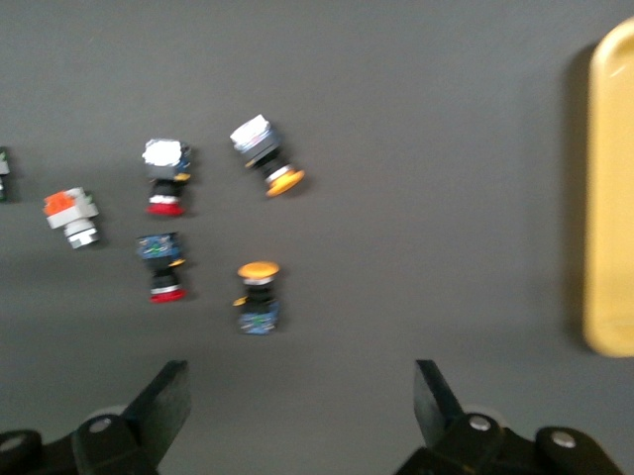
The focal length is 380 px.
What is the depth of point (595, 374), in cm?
43.2
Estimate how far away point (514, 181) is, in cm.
40.4
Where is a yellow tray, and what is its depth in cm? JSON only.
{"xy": [608, 306], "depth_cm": 41.6}
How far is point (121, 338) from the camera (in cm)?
46.8
